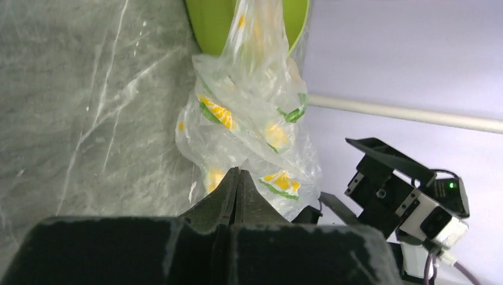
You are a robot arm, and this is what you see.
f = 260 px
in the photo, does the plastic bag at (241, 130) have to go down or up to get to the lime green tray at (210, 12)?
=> up
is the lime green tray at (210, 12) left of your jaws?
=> Yes
